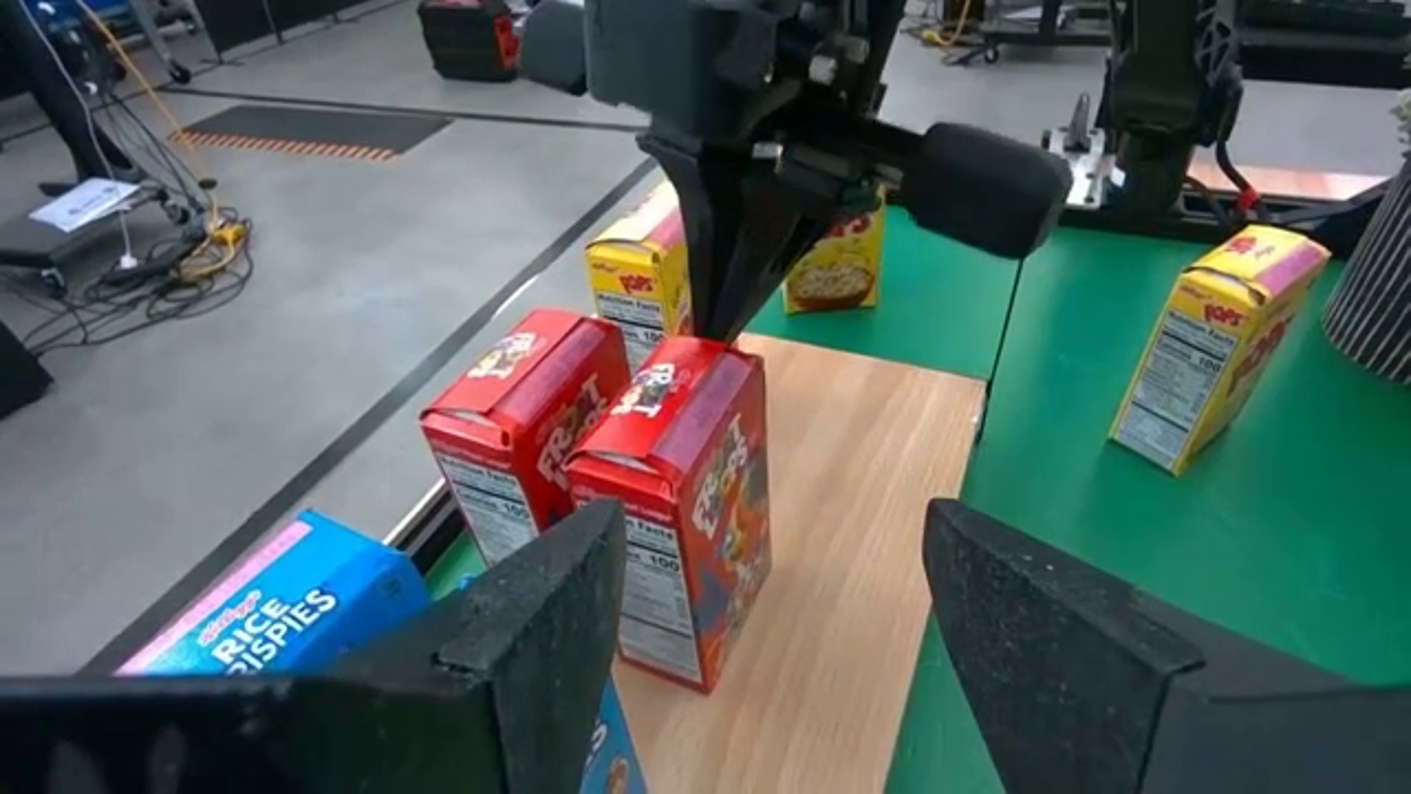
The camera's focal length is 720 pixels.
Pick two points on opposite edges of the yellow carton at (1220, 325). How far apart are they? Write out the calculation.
Actual span ≈ 13.7 cm
Edges: (1146, 457), (1274, 231)
Span in pixels = sqrt((1274 - 1146)^2 + (457 - 231)^2) = 260 px
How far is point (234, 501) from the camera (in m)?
1.703
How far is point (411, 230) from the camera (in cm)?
271.0
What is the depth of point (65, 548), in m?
1.632
